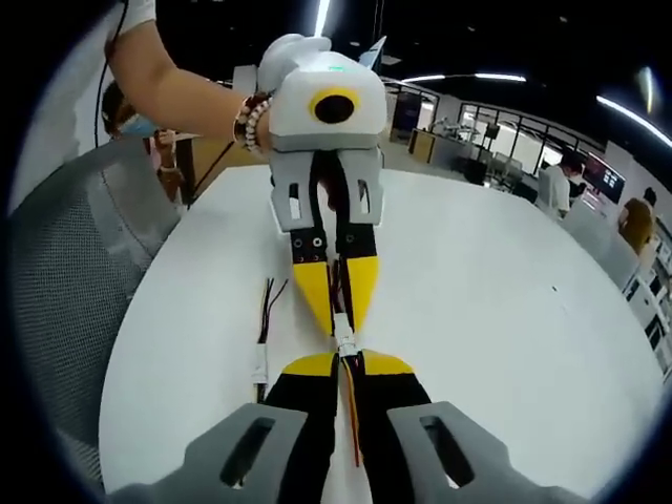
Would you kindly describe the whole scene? Two grippers with yellow-and-black fingers meet over a white table, where there are thin coloured wires with white parts. A person wearing beaded bracelets is at the far gripper, and a grey mesh chair stands on the left. Behind them is an office-like room with a dark ceiling, bright strip lights and other people in the background.
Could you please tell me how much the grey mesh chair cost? Sorry, the photo can't show its price.
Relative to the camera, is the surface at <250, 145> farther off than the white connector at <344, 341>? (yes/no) yes
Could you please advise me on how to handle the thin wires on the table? Please hold them by the white part rather than pulling on the thin wires, so they don't come loose.
